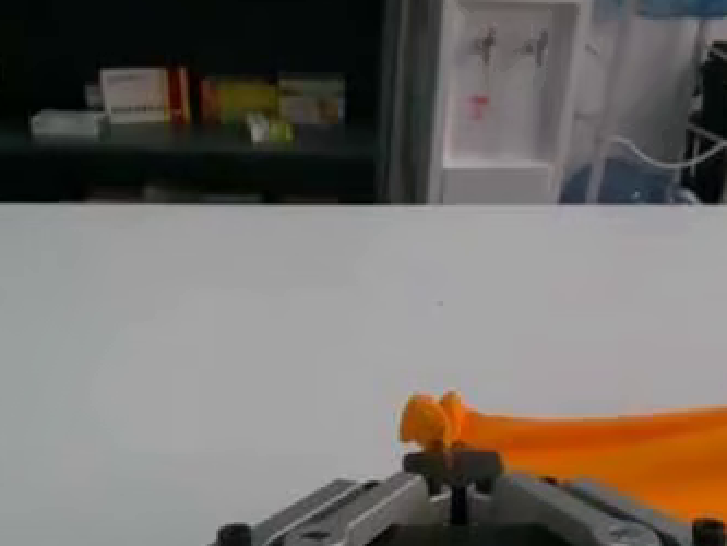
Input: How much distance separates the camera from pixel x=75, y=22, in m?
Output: Somewhere near 1.571 m.
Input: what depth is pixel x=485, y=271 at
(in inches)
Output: The camera is 16.2 in from pixel x=485, y=271.
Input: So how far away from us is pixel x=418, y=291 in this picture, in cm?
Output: I'd say 39.1 cm.
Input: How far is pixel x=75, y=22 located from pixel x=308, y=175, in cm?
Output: 59.7 cm
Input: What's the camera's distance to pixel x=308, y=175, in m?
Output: Pixel x=308, y=175 sits about 1.786 m away.
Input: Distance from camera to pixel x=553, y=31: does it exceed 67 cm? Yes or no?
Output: Yes.
